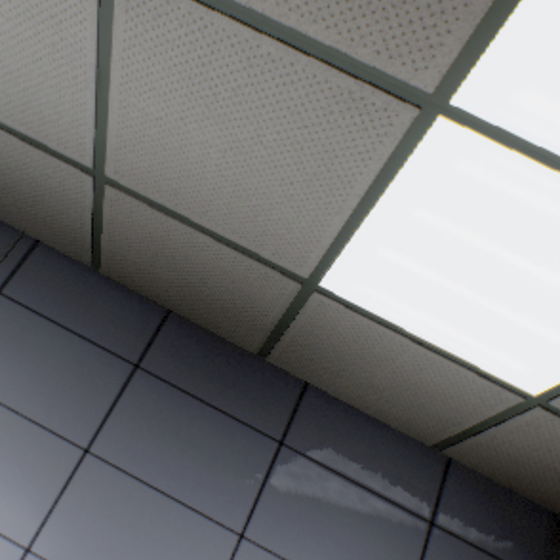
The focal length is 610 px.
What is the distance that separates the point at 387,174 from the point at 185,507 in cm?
174

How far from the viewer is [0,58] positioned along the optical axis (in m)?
2.18

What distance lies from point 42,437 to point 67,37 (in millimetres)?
1741

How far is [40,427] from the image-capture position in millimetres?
2701

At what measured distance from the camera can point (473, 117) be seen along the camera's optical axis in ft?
5.69

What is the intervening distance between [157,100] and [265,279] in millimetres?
913

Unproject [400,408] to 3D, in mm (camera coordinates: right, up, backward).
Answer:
(561, -632, -3061)

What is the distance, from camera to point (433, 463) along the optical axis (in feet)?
10.5

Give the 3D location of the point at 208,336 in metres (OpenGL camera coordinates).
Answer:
(-0.39, -0.30, -3.19)

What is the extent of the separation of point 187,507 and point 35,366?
3.28ft

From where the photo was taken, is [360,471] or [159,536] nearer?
[159,536]

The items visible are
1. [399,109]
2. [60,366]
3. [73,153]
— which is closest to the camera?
[399,109]

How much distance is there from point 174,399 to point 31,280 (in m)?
0.98

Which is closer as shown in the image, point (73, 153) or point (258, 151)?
point (258, 151)

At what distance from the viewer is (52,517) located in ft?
8.31

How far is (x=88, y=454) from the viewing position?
271cm

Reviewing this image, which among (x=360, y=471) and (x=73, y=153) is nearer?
(x=73, y=153)

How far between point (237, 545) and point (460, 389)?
120 cm

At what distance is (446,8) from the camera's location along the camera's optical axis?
1.52 metres

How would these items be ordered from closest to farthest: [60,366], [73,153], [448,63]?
[448,63]
[73,153]
[60,366]

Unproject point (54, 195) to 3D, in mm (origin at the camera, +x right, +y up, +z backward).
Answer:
(-1074, 397, -2763)

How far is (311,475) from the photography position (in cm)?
299

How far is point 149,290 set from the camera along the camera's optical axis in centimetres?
312
